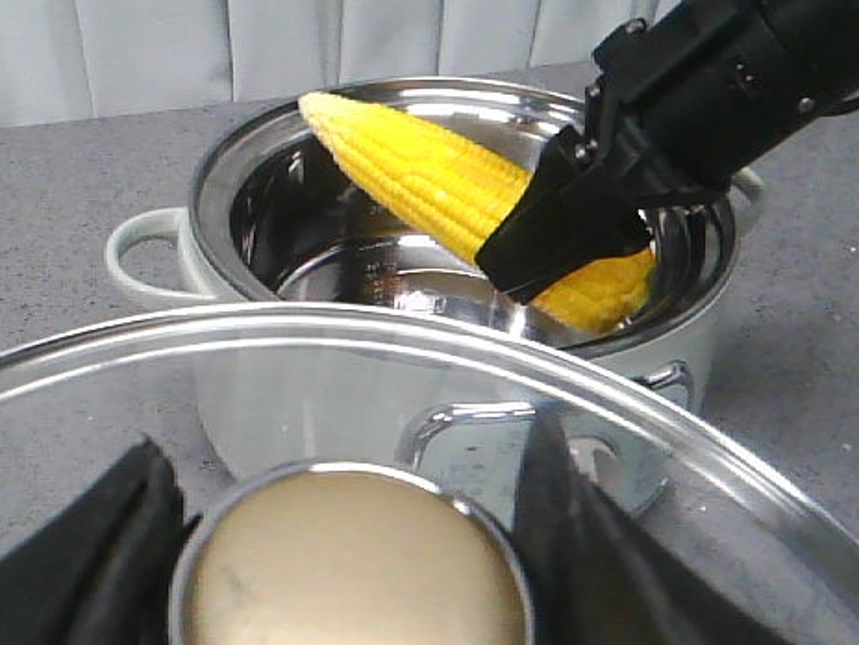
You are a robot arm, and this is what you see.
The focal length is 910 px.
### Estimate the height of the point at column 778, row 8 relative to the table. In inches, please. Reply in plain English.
It's 9.3 inches up.

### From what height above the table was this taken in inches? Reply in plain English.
It's 13.2 inches up.

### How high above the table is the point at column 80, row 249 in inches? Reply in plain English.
Its height is 0.0 inches.

